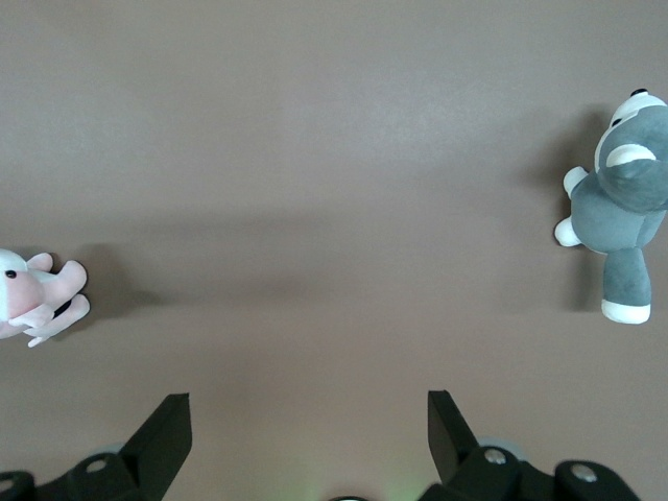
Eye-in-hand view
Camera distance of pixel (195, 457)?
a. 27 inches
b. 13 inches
a.
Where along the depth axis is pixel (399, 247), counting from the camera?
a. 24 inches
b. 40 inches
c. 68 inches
a.
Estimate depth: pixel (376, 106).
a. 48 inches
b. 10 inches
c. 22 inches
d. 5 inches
c.
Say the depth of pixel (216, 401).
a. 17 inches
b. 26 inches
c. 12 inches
b.
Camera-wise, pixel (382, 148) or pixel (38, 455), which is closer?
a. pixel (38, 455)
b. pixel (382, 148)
b.
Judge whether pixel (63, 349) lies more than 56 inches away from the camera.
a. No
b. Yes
a.
